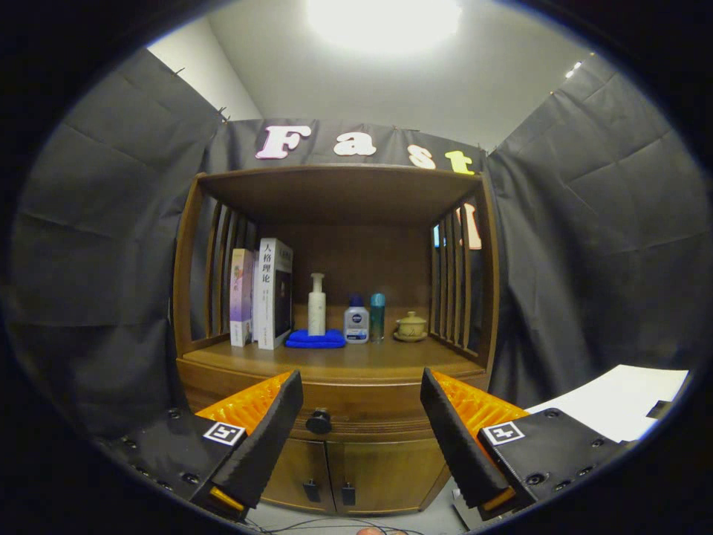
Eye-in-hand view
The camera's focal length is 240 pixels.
[request] Quick one: depth of the surface at (413, 119)? No need to be exact. Reply in plain English.
[reply] The camera is 183 cm from the surface at (413, 119).
[request] Estimate the real-world distance between the surface at (321, 255) and the surface at (413, 119). No need to be exact. Reply in plain English.
[reply] Estimated: 203 cm.
[request] How much distance separates the camera from the surface at (169, 322)? No need to be exact. Reply in plain English.
[reply] Estimated at 73 cm.
